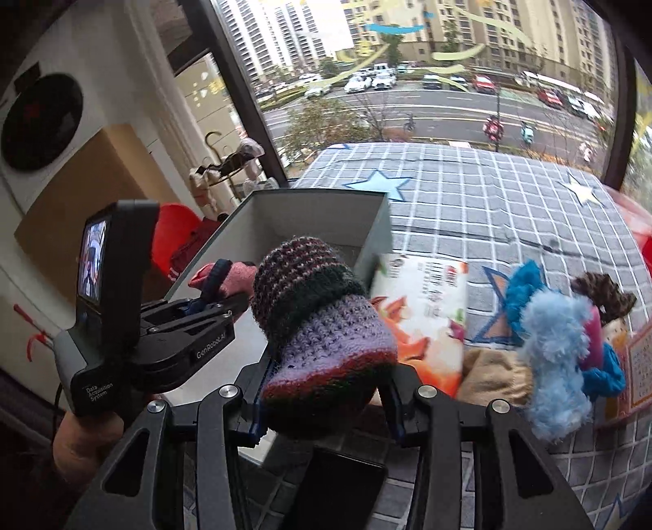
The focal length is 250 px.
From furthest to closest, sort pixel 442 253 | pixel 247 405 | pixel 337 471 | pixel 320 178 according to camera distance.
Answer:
pixel 320 178 → pixel 442 253 → pixel 337 471 → pixel 247 405

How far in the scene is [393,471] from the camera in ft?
0.580

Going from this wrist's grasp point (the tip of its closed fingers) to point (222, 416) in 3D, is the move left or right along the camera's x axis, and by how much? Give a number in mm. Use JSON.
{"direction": "left", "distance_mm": 33}

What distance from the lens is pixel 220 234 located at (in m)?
0.314

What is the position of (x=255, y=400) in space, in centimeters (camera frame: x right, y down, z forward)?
(-2.4, 4.1, 7.6)

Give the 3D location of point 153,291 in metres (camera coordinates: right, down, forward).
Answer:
(-0.856, 0.058, 1.030)

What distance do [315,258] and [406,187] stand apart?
1.307 feet

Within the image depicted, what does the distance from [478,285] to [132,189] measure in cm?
117.4

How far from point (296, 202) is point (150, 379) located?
0.284 metres

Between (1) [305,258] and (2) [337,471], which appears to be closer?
(1) [305,258]

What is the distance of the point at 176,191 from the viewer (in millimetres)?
1287

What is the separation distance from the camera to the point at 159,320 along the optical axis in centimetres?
18.0

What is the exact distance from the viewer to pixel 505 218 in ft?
1.055

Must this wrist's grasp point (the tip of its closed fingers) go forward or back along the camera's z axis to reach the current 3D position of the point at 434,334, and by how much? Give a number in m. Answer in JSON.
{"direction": "forward", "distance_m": 0.060}

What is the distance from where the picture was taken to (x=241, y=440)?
0.213 feet

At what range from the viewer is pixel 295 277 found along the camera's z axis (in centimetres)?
9.5

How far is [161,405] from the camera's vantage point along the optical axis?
64mm

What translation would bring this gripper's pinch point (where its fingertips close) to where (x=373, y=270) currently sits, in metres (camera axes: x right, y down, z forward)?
(0.044, -0.045, 0.119)

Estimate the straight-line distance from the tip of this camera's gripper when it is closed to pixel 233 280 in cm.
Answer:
13.0

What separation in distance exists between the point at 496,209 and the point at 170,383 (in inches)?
18.30

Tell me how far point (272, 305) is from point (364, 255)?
0.141 m

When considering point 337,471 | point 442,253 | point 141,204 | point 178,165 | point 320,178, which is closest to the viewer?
point 141,204

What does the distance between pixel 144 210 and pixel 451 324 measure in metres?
0.228

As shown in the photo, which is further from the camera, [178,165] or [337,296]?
[178,165]

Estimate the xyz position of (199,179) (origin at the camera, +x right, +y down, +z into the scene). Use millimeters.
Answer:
(-561, -437, 941)

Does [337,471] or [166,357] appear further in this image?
[337,471]

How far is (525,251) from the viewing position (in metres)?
0.274
